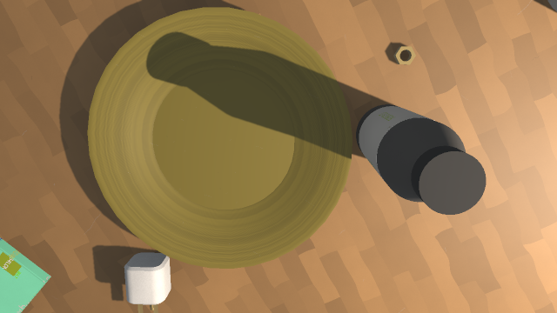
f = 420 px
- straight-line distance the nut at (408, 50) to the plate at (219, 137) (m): 0.16
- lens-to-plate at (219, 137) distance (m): 0.33
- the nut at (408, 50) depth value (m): 0.31
